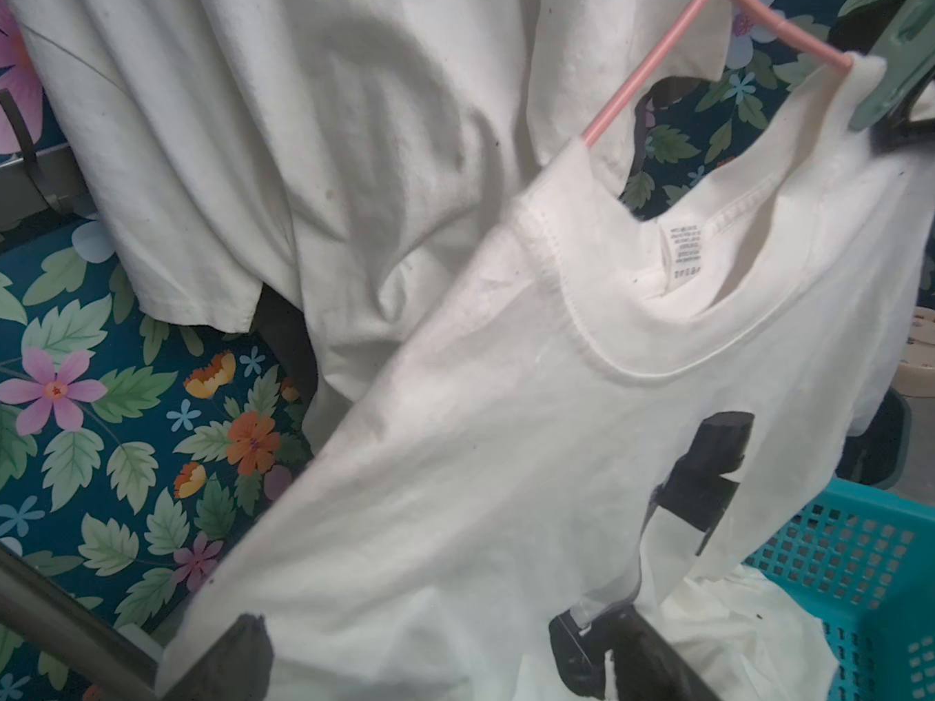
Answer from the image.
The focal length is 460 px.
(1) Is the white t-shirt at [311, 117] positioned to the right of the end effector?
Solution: No.
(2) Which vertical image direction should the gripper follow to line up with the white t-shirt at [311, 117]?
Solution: up
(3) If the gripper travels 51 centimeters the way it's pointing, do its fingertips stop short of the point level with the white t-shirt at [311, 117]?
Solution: No.
